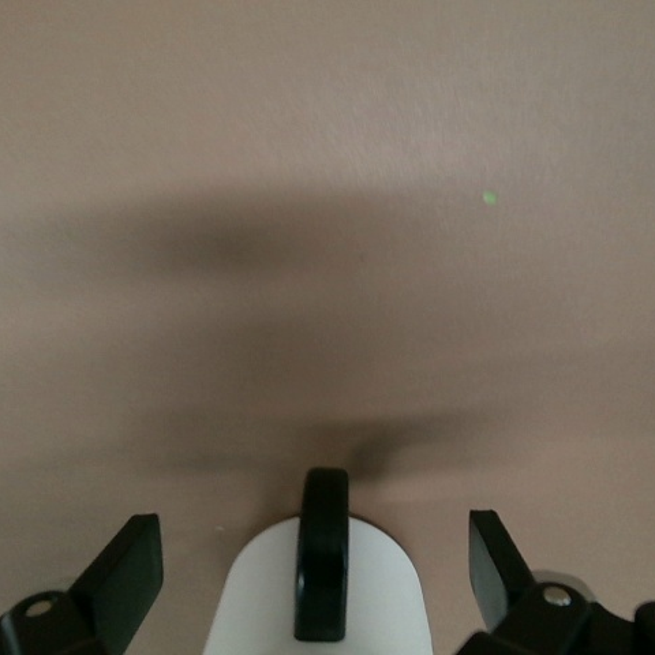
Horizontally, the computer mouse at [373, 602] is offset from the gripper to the right.
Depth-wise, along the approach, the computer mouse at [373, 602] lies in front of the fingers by 0.019 m.
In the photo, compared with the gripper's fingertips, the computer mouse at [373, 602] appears lower.
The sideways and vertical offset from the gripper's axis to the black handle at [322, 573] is 0.002 m right and 0.017 m down.
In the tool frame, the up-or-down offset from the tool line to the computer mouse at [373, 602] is 0.040 m down.
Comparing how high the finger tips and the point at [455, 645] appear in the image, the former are higher.
